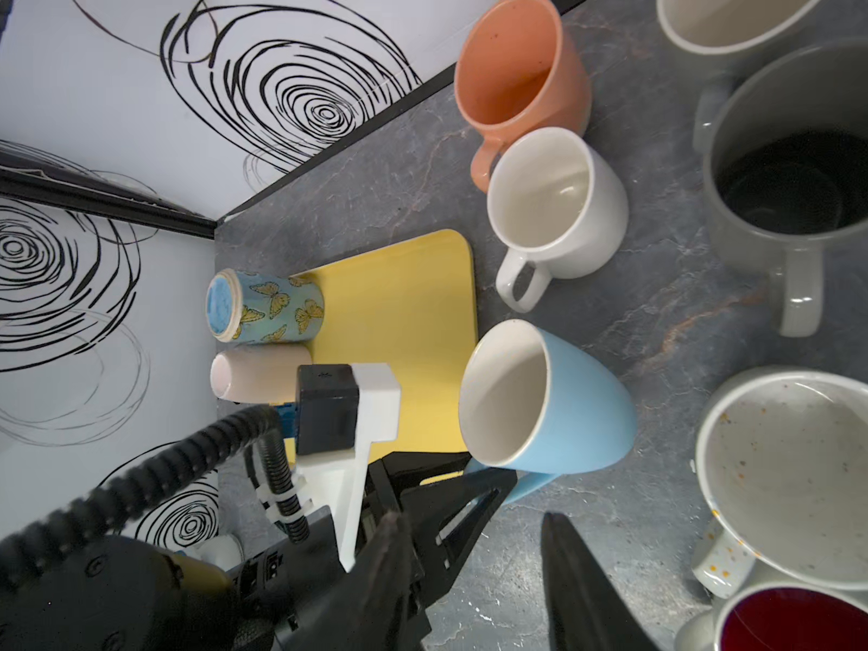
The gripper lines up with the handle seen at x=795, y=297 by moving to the right.
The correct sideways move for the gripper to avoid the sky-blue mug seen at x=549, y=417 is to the left.
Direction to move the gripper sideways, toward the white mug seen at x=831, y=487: right.
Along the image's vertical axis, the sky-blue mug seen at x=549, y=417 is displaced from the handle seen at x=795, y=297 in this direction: down.
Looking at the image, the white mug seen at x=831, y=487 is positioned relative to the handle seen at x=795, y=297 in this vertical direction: down.
